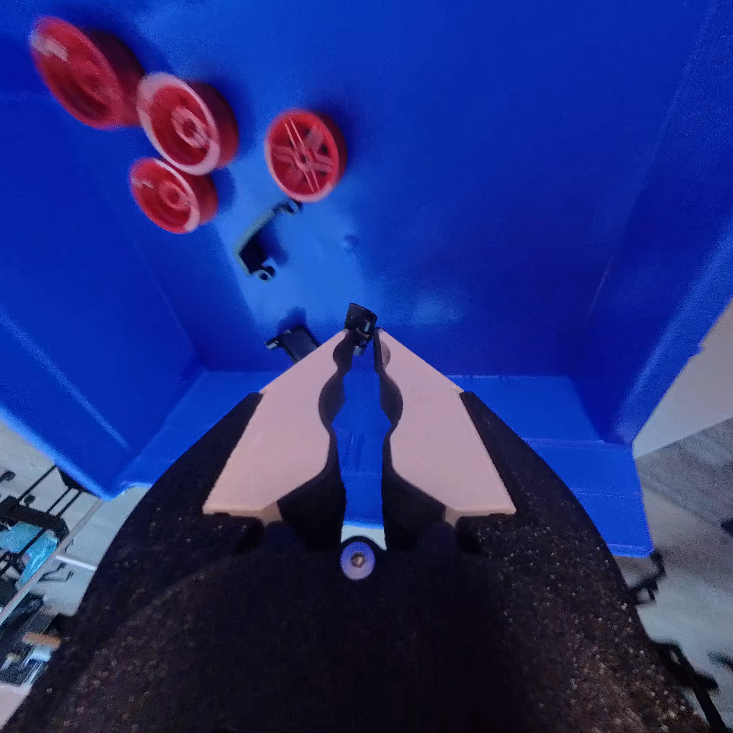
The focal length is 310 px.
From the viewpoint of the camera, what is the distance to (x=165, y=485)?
0.07m

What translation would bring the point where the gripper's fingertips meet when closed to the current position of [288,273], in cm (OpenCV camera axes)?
(-4.6, -4.0, 2.9)

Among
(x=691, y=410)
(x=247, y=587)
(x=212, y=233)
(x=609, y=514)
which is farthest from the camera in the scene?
(x=691, y=410)

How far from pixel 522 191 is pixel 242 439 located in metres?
0.15

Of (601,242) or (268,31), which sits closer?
(268,31)

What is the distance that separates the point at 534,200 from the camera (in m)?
0.14

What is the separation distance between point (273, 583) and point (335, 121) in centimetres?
16.2

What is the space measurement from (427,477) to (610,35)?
159 millimetres

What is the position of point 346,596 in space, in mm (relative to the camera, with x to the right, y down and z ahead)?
(-3, 36, 48)

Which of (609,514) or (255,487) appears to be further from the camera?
(609,514)

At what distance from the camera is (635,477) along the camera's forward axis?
0.496 feet

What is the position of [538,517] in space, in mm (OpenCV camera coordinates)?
(35, 31, 63)

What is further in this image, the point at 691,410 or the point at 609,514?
the point at 691,410

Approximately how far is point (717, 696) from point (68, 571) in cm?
561.3

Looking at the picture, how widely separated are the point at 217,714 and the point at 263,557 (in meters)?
0.02

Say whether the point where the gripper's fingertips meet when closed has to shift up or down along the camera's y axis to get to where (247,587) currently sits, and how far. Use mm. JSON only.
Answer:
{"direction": "down", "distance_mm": 49}

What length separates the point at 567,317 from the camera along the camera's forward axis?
174mm

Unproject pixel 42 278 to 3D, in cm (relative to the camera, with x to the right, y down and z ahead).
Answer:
(-14.9, -4.0, 14.2)

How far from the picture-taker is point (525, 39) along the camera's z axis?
0.356ft

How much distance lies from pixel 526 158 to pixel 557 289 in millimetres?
67

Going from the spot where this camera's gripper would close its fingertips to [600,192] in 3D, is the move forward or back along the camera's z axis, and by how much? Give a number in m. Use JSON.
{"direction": "back", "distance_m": 0.019}

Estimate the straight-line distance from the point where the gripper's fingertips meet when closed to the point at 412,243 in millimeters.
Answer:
55

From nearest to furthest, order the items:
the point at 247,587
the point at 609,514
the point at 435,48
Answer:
the point at 247,587, the point at 435,48, the point at 609,514

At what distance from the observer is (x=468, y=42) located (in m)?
0.11

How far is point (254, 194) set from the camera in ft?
0.51

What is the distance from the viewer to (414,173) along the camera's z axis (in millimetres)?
140

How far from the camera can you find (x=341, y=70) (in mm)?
120
